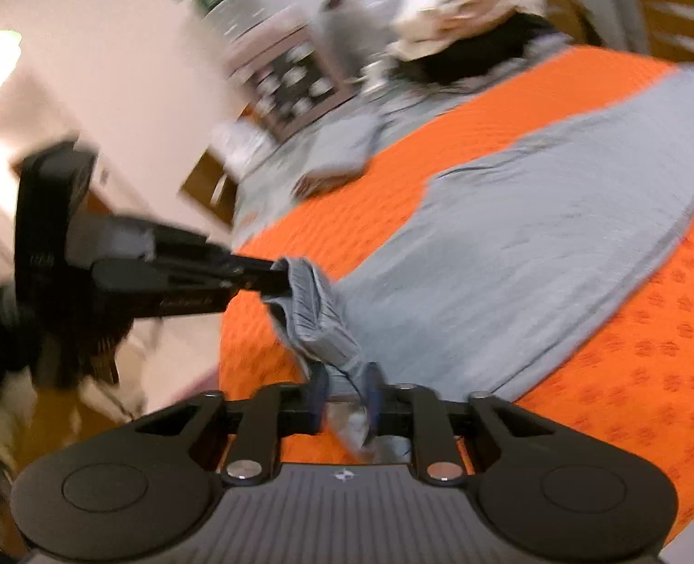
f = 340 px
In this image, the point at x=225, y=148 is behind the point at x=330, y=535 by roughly 33.6 inches.
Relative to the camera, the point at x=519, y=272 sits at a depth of 8.5 inches.
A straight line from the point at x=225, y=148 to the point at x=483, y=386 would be 37.4 inches long.
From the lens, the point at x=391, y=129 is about 22.0 inches away.
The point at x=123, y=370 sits 85.0 inches from the camera.
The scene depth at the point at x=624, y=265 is 6.6 inches.
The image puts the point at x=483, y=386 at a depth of 6.9 inches.
